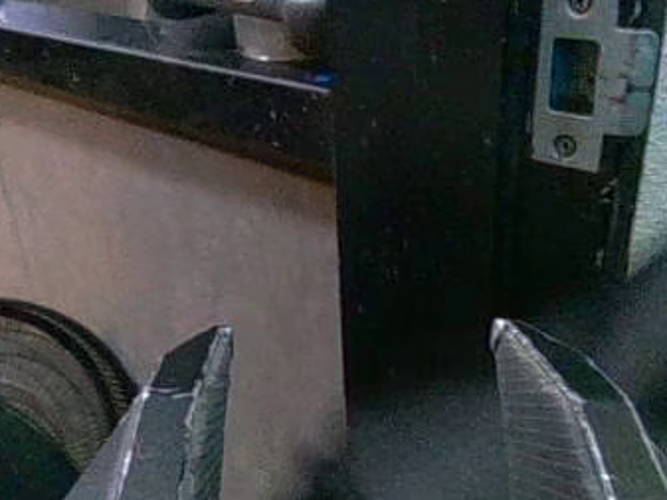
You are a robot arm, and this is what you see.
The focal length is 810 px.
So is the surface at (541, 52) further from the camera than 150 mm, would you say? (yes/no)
Yes
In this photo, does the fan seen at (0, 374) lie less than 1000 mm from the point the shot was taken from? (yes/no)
Yes
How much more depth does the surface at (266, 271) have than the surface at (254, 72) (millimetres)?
Close to 94 mm.
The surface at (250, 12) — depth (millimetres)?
Its depth is about 477 mm.
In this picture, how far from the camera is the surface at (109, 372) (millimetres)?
About 715 mm from the camera.
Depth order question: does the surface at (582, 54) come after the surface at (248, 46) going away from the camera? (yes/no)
No
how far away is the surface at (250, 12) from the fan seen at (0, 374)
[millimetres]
roughly 400 mm
